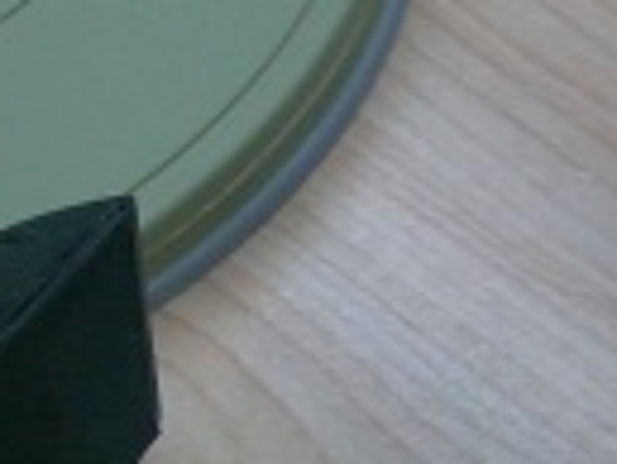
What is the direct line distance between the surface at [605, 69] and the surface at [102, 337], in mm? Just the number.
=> 87
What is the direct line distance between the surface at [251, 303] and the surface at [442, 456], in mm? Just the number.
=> 31
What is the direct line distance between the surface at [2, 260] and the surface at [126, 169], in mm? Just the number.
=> 51
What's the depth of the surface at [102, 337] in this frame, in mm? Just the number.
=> 84
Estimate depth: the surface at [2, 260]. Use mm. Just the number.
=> 82
